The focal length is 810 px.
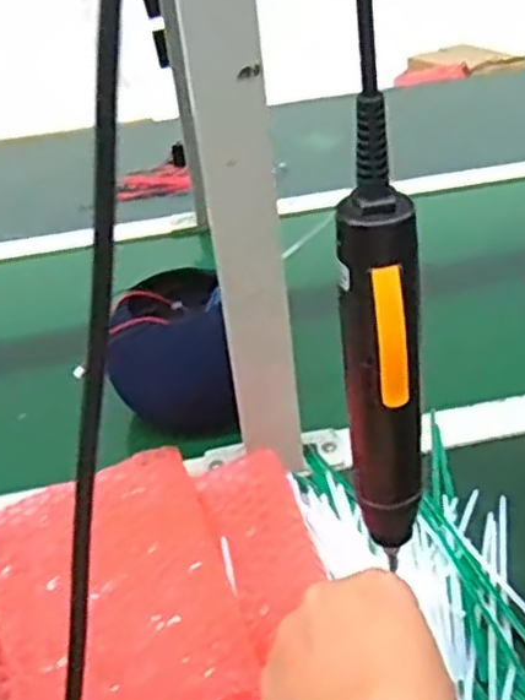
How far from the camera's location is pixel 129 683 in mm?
429

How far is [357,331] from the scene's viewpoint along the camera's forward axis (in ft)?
1.072

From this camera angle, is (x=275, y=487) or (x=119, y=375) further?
(x=119, y=375)

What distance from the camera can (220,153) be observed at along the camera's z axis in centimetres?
45.4

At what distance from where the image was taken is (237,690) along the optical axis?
1.364 feet

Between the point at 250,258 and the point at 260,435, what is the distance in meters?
0.133

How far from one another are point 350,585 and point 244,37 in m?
0.277

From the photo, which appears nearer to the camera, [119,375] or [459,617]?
[459,617]

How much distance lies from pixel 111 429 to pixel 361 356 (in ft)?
1.364

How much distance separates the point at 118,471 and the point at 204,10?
304 millimetres

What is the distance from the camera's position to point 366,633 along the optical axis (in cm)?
33.5

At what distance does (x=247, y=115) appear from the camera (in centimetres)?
44.0

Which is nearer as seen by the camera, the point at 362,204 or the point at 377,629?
the point at 362,204

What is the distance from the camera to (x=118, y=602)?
0.470 m

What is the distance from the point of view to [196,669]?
0.426m

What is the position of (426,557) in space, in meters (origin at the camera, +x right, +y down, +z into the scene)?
(0.101, 0.128, 0.496)

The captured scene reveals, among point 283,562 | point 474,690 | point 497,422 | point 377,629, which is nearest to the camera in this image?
point 377,629

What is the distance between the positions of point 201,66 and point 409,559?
315 mm

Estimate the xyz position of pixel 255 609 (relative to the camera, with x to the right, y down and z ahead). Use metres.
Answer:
(-0.004, 0.151, 0.474)

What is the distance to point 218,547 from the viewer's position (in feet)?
1.628

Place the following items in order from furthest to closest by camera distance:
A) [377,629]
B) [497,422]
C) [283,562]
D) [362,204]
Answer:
[497,422] > [283,562] > [377,629] > [362,204]

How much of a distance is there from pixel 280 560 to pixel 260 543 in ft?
0.063

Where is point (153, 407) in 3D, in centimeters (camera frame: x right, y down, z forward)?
(-8.6, 4.6, 64.6)
